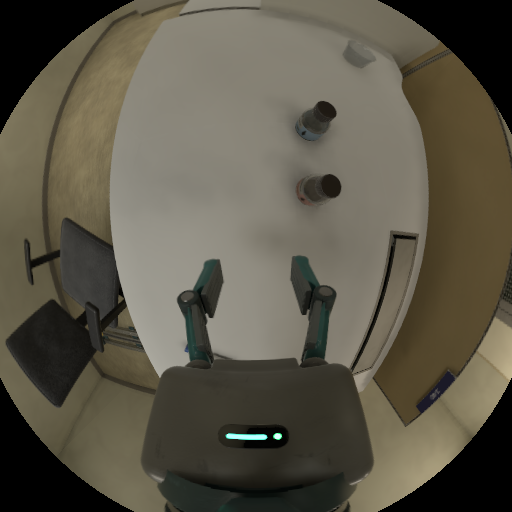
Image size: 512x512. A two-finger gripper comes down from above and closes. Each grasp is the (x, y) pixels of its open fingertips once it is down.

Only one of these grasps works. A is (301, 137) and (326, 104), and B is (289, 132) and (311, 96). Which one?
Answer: A

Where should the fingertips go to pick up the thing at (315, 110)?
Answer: [[313, 145], [315, 99]]

